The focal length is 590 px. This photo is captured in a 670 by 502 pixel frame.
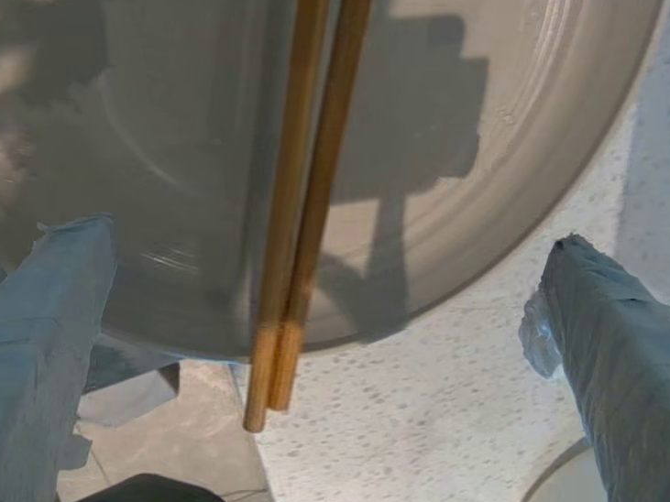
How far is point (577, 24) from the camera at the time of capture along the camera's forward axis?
18.3cm

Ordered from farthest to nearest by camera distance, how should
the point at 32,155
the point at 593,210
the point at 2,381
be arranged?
the point at 593,210
the point at 32,155
the point at 2,381

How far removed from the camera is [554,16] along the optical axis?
184 millimetres

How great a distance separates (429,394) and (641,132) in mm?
126

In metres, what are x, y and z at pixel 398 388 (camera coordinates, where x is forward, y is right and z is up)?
(0.246, 0.025, -0.057)

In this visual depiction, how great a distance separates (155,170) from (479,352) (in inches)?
6.08

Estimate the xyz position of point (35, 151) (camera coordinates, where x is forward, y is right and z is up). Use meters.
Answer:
(0.148, -0.078, 0.026)

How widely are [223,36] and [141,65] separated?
23 mm

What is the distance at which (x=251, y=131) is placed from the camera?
6.68 inches

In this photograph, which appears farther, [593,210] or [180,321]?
[593,210]

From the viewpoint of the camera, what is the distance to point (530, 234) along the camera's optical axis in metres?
0.191

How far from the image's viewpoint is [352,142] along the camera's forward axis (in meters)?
0.182

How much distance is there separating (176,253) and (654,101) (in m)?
0.165

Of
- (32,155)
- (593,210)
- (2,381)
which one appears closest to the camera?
(2,381)

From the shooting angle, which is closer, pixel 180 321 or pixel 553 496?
pixel 180 321

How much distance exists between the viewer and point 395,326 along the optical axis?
7.51 inches

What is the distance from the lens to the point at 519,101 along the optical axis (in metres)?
0.192

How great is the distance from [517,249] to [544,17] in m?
0.068

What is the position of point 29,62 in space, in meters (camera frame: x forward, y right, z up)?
(0.142, -0.076, 0.047)

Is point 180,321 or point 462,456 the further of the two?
point 462,456

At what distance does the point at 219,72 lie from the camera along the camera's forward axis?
0.527 ft

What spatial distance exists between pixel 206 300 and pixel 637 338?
11.7 cm

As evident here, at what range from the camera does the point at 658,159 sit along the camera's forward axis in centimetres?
21.6
